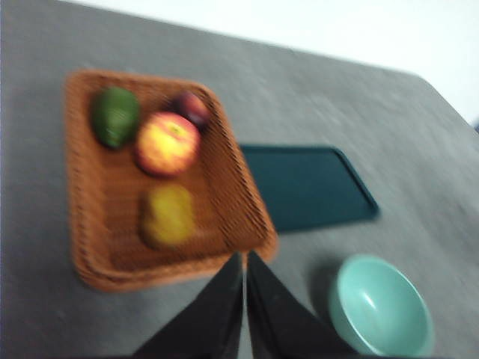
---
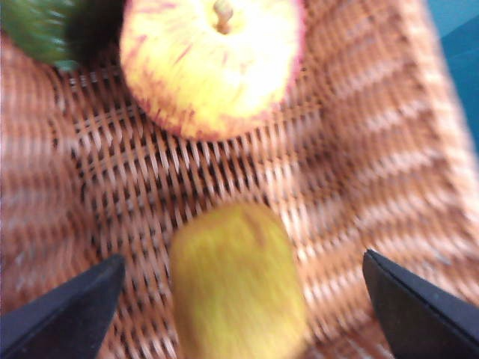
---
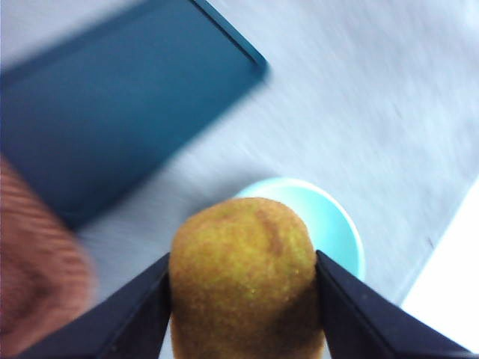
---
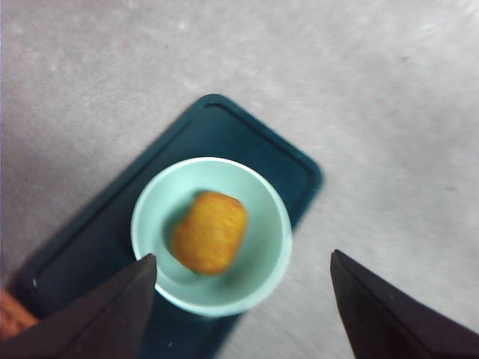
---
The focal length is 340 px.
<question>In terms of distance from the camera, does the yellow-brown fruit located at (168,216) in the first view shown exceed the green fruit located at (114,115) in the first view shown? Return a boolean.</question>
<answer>false</answer>
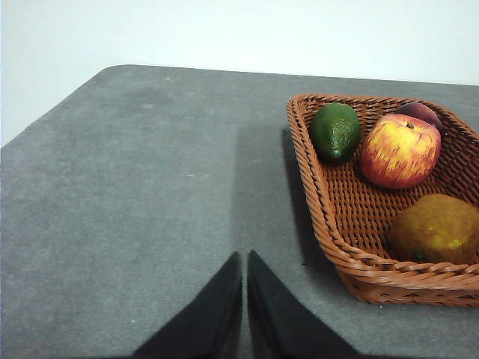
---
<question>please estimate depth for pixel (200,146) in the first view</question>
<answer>The depth is 47.9 centimeters.</answer>
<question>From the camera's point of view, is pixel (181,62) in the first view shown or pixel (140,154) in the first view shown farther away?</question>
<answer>It's pixel (181,62) in the first view shown.</answer>
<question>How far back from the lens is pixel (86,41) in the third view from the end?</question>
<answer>It's roughly 34.0 centimeters from the lens.</answer>
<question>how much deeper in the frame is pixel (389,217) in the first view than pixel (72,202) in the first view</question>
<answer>Roughly 26.9 centimeters farther from the camera.</answer>
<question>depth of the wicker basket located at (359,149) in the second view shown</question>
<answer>The depth is 17.2 centimeters.</answer>
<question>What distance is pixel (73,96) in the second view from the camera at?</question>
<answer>I'd estimate 16.8 centimeters.</answer>
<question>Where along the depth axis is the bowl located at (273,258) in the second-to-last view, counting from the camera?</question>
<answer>The depth is 27.5 centimeters.</answer>
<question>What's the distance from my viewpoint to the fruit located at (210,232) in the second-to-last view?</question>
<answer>Maybe 27.4 centimeters.</answer>
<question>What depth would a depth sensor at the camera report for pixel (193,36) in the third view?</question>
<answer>Looks like 37.4 centimeters.</answer>
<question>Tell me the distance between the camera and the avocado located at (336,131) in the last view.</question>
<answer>35.8 centimeters from the camera.</answer>
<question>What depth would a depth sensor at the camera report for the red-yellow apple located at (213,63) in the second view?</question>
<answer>Close to 11.3 centimeters.</answer>
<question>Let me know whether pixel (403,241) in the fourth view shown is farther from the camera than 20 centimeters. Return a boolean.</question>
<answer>true</answer>
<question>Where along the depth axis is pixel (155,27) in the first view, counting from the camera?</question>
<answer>Around 67.3 centimeters.</answer>
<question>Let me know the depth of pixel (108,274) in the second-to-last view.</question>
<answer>29.0 centimeters from the camera.</answer>
